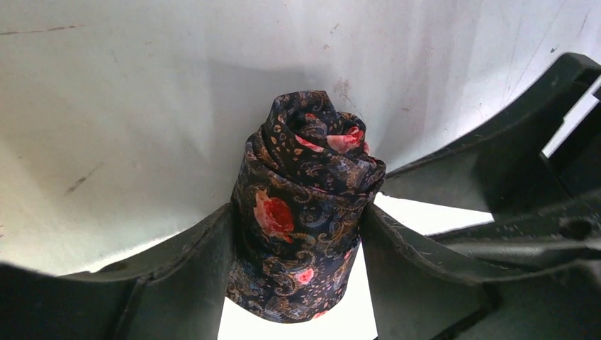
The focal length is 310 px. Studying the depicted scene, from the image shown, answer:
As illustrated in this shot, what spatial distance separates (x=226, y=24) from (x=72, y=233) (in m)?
0.100

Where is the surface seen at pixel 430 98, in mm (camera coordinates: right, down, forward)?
(85, -48, 202)

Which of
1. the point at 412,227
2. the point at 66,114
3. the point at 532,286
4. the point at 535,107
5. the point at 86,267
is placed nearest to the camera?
the point at 532,286

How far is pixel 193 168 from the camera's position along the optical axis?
0.133 meters

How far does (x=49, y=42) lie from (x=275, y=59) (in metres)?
0.077

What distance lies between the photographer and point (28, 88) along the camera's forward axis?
0.093 meters

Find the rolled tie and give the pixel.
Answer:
[305, 163]

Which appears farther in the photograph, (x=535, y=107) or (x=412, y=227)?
(x=412, y=227)

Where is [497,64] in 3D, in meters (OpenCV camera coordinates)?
(0.148, -0.080, 0.229)

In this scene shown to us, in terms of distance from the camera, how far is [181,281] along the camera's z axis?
7.6 centimetres

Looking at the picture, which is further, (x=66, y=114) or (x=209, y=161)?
(x=209, y=161)

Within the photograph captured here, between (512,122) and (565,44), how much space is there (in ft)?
0.651

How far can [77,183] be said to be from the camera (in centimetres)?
11.1

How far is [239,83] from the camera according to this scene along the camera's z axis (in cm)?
12.9

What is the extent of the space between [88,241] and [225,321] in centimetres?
9.7

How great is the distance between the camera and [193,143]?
12.8cm

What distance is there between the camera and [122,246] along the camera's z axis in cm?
12.9

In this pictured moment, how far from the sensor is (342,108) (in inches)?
6.47
